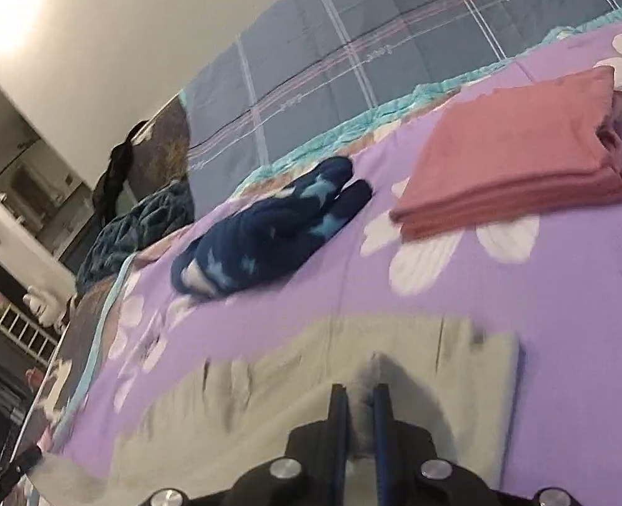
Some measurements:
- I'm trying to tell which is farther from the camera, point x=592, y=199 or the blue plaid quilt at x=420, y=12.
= blue plaid quilt at x=420, y=12
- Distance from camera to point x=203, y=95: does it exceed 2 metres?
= no
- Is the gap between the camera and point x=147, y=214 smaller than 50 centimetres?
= no
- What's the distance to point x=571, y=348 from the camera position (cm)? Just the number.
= 15.8
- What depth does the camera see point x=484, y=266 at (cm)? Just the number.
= 24.2
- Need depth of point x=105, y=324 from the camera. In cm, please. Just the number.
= 85.5
